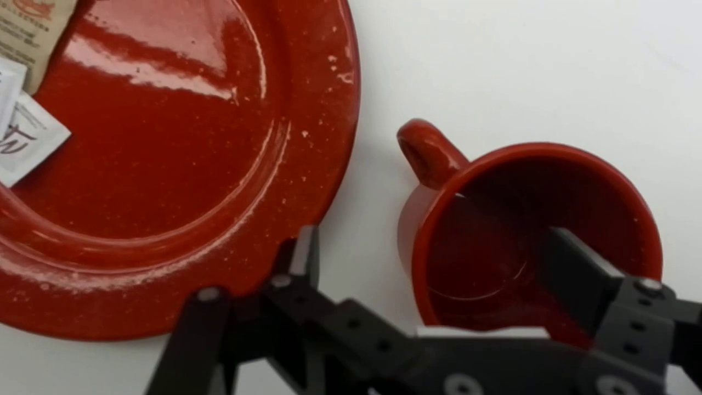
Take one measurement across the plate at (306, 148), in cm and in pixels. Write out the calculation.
True size ≈ 16.7 cm
Opposite edges: (35, 170), (345, 170)
Size in pixels = 345 - 35 = 310 px
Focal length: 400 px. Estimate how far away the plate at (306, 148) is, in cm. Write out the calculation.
Depth = focal length * true size / size in pixels = 400 * 16.7 / 310 = 21.5 cm
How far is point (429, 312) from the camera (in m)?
0.148
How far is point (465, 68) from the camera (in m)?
0.223
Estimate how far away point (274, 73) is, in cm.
21.6
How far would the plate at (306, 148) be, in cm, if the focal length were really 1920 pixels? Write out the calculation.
Depth = focal length * true size / size in pixels = 1920 * 16.7 / 310 = 103.4 cm
